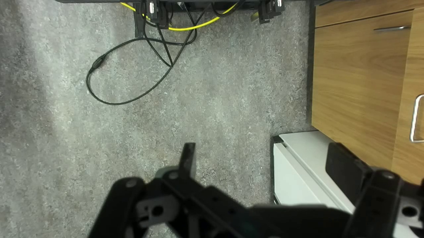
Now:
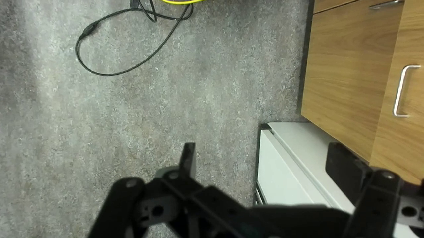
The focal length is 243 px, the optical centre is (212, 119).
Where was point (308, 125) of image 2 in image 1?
[319, 134]
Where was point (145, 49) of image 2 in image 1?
[153, 75]
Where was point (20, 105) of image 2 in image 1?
[37, 141]
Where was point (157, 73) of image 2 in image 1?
[167, 97]
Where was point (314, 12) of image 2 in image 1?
[316, 26]
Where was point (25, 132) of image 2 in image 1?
[44, 165]
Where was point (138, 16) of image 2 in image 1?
[144, 44]
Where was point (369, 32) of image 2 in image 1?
[375, 52]
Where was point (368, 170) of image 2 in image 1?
on the gripper
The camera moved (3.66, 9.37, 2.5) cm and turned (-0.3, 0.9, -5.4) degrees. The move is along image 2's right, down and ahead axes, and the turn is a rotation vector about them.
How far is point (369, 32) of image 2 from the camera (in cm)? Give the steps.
Match in image 1: (375, 52)
Lens distortion: small
With the camera's turn undone = (375, 52) rotated by (0.3, -0.9, 5.4) degrees = (375, 67)
Parallax in y = 67 - 32 = 35 px
Pixels from centre = 67 - 119 = -52 px
Depth = (focal length * move down - pixels from centre * move ahead) / parallax = (243 * 9.37 - (-52) * 2.5) / 35 = (2276.91 - (-130)) / 35 = 2406.91 / 35 = 68.8 cm
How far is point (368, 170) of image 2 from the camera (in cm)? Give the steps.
Match in image 1: it moves with the camera, so can't triangulate
Depth: about 12.4 cm
